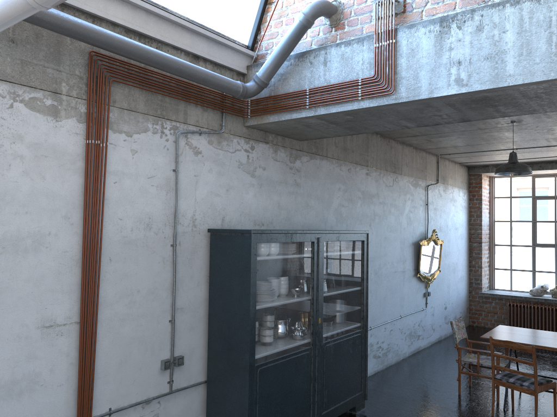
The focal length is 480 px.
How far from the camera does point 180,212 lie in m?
4.57

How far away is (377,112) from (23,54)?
9.75ft

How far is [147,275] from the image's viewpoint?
4254 mm

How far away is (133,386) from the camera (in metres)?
4.13

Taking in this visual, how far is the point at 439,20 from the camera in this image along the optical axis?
4.00 metres

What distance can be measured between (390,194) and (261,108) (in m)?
3.87

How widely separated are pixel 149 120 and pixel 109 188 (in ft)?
2.42

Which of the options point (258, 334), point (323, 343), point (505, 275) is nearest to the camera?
point (258, 334)

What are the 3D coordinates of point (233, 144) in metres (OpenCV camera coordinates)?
(-0.48, -0.69, 5.15)

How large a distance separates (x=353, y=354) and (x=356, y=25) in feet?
12.6

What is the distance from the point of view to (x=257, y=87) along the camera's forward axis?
491 centimetres

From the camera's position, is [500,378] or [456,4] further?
[500,378]

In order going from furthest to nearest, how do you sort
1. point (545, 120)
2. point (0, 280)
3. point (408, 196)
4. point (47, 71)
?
1. point (408, 196)
2. point (545, 120)
3. point (47, 71)
4. point (0, 280)

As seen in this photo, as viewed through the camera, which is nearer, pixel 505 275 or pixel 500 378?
pixel 500 378

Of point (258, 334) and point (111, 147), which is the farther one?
point (258, 334)

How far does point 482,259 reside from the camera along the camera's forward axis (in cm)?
1169

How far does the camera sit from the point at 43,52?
3542mm

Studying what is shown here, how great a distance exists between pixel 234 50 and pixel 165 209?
6.30 feet

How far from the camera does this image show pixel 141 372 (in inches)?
165

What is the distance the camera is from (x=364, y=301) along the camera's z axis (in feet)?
20.4

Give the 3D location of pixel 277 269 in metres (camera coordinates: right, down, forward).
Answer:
(-0.01, 0.61, 4.82)

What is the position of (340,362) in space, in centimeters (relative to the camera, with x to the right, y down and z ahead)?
(73, 183, 574)

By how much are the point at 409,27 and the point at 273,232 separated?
7.28ft
